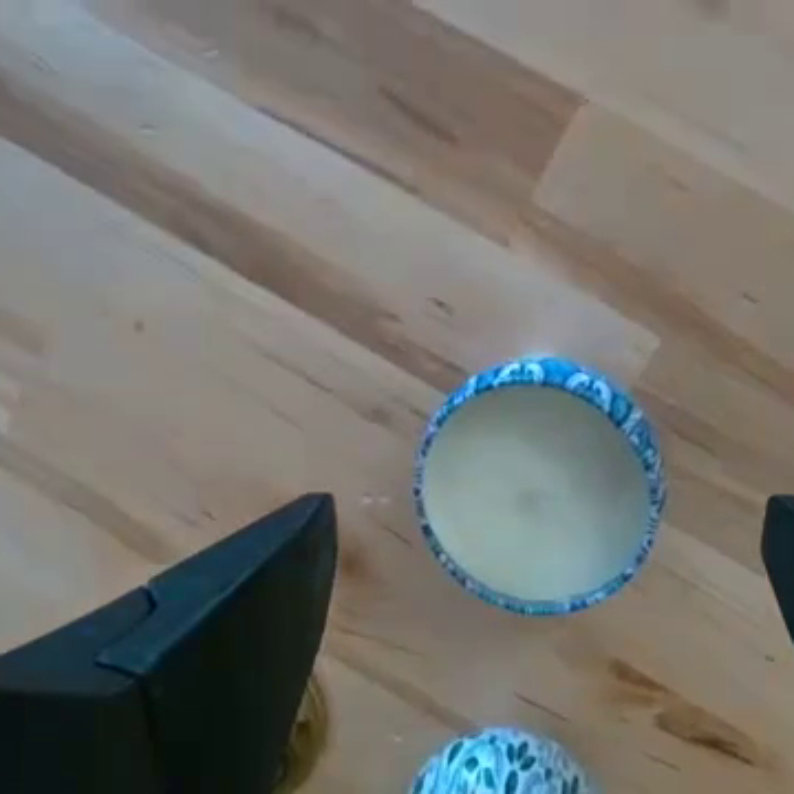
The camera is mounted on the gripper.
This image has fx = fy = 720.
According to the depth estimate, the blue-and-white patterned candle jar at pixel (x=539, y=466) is 17 cm from the camera.
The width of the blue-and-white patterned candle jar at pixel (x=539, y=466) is 6 cm.
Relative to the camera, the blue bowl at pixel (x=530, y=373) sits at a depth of 17 cm.
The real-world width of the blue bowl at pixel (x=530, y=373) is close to 6 cm.
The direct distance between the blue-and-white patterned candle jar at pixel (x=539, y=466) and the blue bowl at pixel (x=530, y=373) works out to 2 cm.
